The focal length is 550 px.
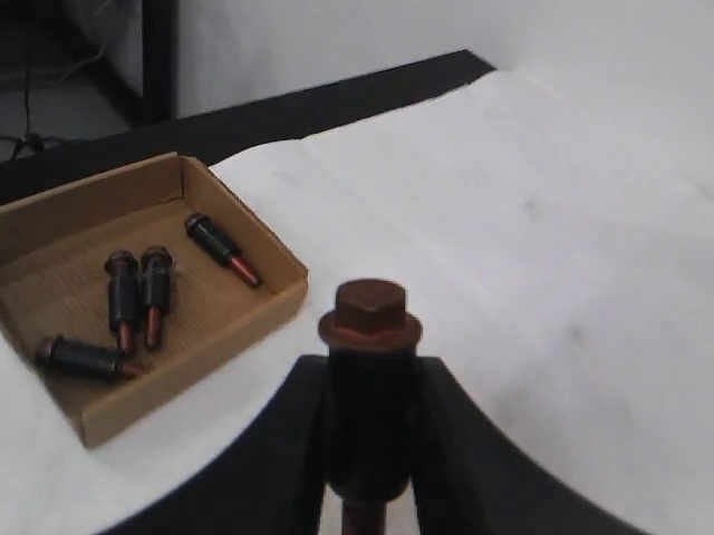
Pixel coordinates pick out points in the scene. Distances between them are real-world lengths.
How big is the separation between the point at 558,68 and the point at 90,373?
61.5cm

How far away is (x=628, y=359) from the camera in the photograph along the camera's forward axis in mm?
438

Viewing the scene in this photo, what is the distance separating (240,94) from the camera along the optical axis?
1.222 meters

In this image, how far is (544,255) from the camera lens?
19.75 inches

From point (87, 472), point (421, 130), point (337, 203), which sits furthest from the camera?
point (421, 130)

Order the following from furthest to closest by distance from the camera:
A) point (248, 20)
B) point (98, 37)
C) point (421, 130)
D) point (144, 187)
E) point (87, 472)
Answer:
point (98, 37) > point (248, 20) > point (421, 130) > point (144, 187) > point (87, 472)

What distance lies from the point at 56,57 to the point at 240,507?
77.05 inches

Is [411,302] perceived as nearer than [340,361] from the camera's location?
No

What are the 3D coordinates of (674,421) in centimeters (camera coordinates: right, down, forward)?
(23.1, 13.0, 40.6)

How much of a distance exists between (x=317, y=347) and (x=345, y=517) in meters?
0.260

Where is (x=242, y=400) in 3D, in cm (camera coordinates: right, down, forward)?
(-7.0, 9.6, 33.7)

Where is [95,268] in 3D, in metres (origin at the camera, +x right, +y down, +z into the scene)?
(-0.177, 0.017, 0.375)

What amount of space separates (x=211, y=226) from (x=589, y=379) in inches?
11.93

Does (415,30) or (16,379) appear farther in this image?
(415,30)

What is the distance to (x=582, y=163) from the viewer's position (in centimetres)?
62.9

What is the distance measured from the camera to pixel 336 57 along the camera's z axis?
37.58 inches

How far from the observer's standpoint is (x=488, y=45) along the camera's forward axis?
0.738 m

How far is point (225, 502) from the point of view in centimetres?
6.6

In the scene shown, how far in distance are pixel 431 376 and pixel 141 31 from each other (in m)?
1.449

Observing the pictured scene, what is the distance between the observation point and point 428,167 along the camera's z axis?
21.74 inches

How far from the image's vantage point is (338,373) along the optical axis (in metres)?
0.104

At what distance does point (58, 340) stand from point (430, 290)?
0.259 metres
